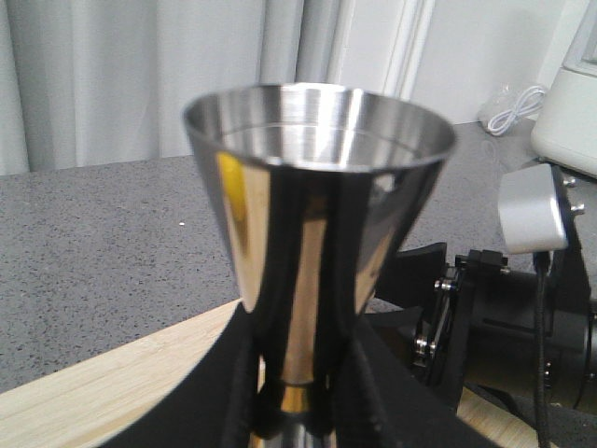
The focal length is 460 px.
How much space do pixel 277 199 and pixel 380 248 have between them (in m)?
0.020

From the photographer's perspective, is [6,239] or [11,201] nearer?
[6,239]

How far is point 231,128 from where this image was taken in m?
0.094

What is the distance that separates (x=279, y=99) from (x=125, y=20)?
0.475m

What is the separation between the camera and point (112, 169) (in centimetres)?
54.1

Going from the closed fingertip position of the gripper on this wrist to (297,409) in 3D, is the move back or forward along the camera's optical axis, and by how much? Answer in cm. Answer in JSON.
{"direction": "back", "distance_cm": 1.8}

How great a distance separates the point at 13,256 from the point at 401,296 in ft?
0.999

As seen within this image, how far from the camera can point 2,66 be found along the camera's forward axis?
1.458 feet

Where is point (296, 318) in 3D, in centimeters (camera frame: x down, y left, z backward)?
(2.0, 0.1, -8.2)

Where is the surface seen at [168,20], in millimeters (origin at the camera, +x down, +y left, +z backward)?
(-221, 156, -555)

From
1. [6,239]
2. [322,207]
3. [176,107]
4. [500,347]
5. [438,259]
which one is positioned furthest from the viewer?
[176,107]

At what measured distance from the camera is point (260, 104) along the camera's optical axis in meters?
0.099

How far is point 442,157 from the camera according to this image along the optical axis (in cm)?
7.0

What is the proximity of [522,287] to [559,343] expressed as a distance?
0.103 feet

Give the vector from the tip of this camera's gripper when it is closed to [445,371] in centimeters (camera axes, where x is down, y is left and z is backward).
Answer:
(4.0, -6.5, -8.8)

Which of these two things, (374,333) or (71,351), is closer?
(374,333)

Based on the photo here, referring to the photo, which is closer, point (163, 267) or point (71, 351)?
point (71, 351)

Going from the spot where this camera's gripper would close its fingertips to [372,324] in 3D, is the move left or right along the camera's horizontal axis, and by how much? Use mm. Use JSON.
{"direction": "right", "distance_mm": 37}

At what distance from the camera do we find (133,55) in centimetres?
52.5

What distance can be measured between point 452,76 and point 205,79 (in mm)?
533

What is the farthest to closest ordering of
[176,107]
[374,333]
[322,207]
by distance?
[176,107], [374,333], [322,207]

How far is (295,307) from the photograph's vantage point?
0.079 metres

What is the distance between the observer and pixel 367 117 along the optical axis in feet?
0.323

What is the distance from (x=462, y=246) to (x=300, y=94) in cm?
44.7

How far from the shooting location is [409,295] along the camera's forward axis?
30.8 cm

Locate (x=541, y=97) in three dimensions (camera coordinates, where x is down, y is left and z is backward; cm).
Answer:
(-21.4, -48.1, -92.2)

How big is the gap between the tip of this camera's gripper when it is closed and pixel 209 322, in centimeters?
21.0
